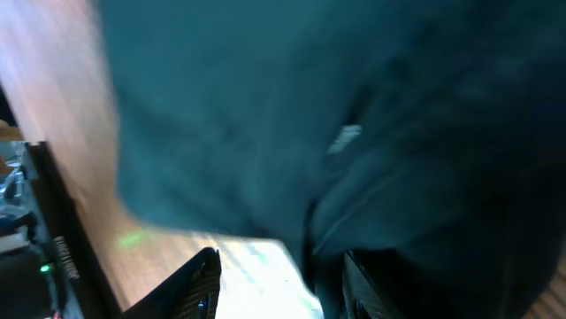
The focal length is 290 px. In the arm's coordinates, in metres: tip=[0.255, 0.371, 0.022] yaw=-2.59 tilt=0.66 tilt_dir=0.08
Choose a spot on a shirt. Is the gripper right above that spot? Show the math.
Shirt: at (266, 116)
Going straight down, the gripper lands at: (318, 236)
Error right in the image ≈ -0.028 m
Error up in the image ≈ 0.048 m
Image right, in the arm's axes = (cos(yaw), sin(yaw)) = (cos(-2.59), sin(-2.59)) = (-0.852, -0.524)
Image up, in the arm's axes = (-sin(yaw), cos(yaw)) = (0.524, -0.852)
Move = error right × image right + error up × image up = -0.028 × (-0.852, -0.524) + 0.048 × (0.524, -0.852) = (0.049, -0.026) m
Target = tip + move = (0.255, 0.371) + (0.049, -0.026) = (0.304, 0.345) m
Distance to move = √(0.049² + (-0.026)²) = 0.055 m
Lined up (within 0.02 m)? 0.055 ≥ 0.02, so no
